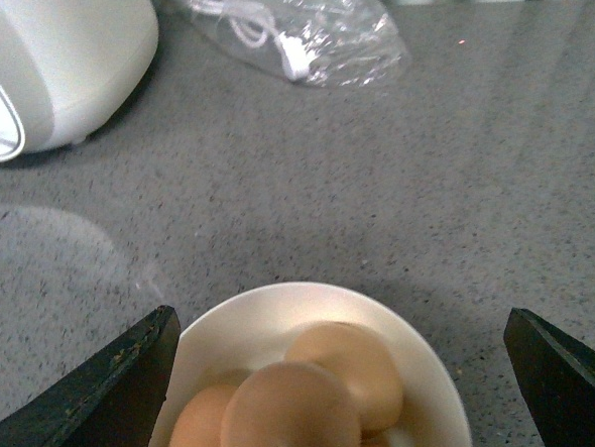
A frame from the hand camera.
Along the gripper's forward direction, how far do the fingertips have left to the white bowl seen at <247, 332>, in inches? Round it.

2

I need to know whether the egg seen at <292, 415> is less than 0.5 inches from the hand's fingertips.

Nope.

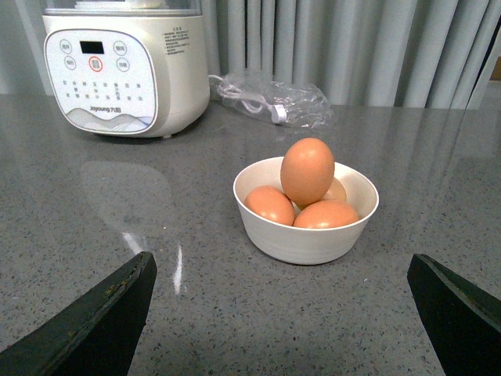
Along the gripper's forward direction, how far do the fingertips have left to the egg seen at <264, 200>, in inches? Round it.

6

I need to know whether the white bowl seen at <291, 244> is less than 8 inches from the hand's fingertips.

Yep.

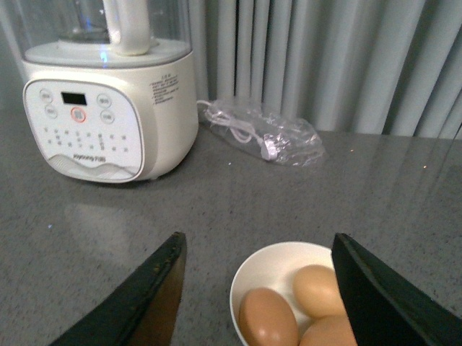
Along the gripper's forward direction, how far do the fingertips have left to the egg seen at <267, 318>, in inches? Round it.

2

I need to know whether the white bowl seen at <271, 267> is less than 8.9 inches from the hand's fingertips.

Yep.

